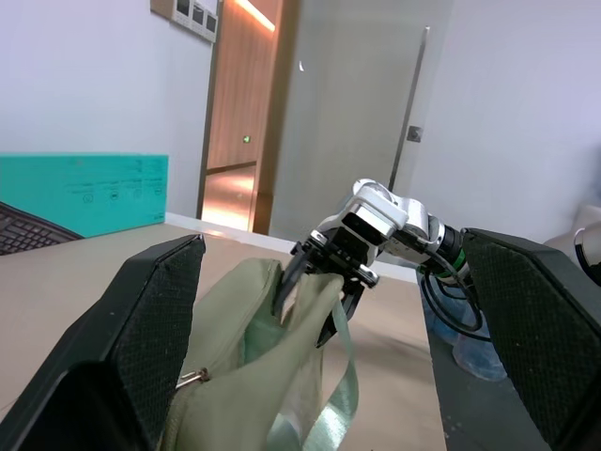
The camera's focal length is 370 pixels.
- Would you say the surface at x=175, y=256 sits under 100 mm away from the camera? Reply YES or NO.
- YES
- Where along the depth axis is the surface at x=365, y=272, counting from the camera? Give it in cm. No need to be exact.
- 34 cm, roughly.
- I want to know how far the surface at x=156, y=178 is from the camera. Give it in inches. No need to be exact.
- The depth is 33 in.
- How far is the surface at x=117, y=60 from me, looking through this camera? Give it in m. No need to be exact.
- Close to 0.87 m.
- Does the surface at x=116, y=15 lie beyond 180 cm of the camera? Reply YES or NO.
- NO
